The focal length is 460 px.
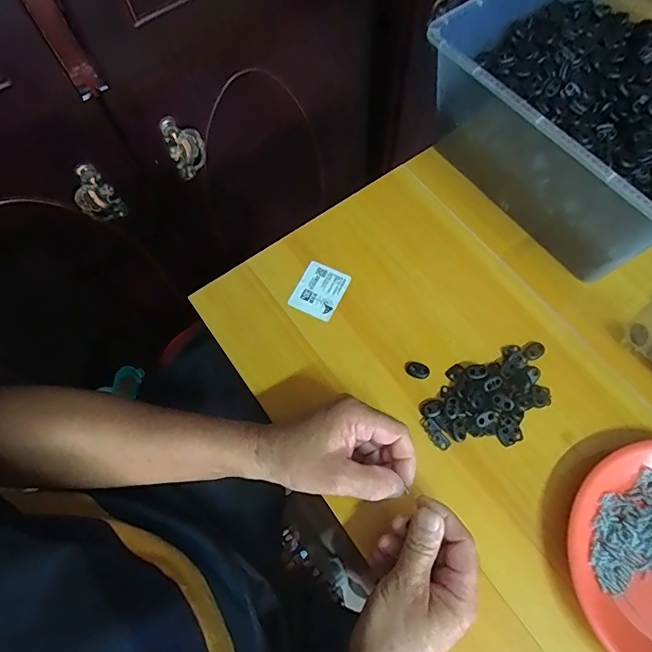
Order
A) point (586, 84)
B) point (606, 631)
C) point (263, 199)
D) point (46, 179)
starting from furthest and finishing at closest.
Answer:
point (263, 199) > point (586, 84) > point (46, 179) > point (606, 631)

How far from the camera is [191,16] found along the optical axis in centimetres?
41.4

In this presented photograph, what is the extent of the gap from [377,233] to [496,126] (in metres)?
0.17

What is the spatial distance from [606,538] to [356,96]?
59.6 centimetres

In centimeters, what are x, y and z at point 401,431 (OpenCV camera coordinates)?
(5.9, 8.3, 36.1)

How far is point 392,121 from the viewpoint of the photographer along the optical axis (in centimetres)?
69.0

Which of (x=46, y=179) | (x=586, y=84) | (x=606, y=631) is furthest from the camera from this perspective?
(x=586, y=84)

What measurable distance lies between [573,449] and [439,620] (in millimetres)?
205

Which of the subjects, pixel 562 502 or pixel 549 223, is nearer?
pixel 562 502

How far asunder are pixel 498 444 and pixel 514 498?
47mm

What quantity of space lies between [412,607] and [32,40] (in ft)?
1.70

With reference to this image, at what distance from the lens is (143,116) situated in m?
0.48

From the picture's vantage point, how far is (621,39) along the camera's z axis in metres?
0.53

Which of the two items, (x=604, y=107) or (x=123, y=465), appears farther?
(x=604, y=107)

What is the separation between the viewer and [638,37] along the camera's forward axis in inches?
20.49

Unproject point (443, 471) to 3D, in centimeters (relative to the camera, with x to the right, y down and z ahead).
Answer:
(10.8, 13.3, 42.3)

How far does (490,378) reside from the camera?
1.432ft

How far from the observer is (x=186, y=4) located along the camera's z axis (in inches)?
15.79

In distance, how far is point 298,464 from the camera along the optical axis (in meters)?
0.34

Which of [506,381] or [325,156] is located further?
[325,156]

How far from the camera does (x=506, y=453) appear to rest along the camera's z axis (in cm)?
42.3

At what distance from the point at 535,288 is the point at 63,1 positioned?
1.686ft

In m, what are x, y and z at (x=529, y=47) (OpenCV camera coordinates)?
(0.224, -0.306, 0.506)
